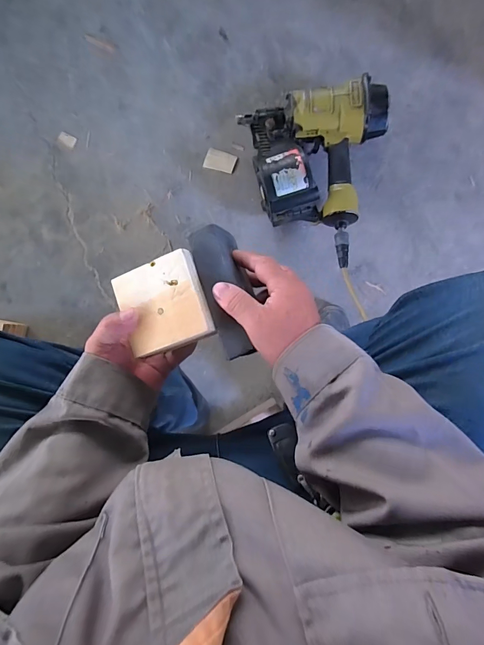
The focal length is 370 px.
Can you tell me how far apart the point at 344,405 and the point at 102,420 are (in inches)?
9.46

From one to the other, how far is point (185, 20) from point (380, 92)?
21.43 inches

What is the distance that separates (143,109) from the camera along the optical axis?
35.49 inches

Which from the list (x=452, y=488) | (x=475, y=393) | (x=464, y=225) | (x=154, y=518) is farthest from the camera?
(x=464, y=225)

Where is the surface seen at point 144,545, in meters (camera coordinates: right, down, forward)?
(-0.063, 0.146, 0.240)

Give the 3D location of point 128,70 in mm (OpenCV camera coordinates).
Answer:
(-281, -625, 912)

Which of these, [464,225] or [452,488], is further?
[464,225]

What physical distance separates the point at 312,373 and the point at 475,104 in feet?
2.753

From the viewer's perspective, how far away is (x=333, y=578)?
19.1cm

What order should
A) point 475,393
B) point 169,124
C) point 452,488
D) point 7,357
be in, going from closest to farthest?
point 452,488 < point 475,393 < point 7,357 < point 169,124

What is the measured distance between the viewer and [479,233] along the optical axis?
79.4cm

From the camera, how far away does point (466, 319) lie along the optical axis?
34.8cm

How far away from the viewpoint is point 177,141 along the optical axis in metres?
0.881

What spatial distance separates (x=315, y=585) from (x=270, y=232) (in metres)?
0.723

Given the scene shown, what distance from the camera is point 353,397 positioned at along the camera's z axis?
30.9cm

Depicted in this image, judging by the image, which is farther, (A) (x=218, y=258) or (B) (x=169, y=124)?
(B) (x=169, y=124)

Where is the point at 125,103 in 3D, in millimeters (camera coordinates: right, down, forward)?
(-287, -543, 909)

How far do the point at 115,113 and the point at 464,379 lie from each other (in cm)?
96.0

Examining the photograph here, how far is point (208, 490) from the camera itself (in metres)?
0.251

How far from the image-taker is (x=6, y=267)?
909 millimetres

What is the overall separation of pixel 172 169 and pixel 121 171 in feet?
0.416

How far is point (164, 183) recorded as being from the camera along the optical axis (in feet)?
2.862

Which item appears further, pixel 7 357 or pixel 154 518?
pixel 7 357
